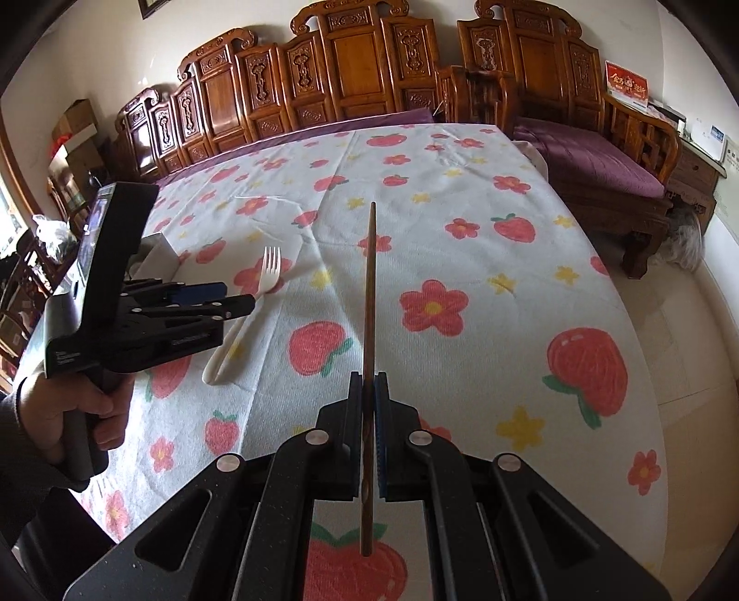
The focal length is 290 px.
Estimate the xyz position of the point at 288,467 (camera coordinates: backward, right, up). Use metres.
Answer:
(-0.066, -0.021, -0.041)

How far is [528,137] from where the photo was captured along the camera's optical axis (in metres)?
0.624

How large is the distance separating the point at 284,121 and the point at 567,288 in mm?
1358

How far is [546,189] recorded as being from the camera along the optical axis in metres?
0.314

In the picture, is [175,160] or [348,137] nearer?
[348,137]

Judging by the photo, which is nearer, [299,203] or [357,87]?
[299,203]

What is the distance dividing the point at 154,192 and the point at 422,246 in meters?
0.235

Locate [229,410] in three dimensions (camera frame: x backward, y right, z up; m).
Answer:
(-0.197, -0.109, -0.078)

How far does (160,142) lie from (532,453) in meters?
2.027

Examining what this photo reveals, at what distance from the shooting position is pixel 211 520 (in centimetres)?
4.4

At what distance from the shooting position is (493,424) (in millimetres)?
161

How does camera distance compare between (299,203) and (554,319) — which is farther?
(299,203)

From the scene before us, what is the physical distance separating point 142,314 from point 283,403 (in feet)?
0.391

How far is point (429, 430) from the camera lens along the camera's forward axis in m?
0.168

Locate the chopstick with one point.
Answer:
[368, 296]

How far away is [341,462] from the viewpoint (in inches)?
2.90

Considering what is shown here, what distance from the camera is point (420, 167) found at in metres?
0.388

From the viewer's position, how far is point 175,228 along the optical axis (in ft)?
1.415
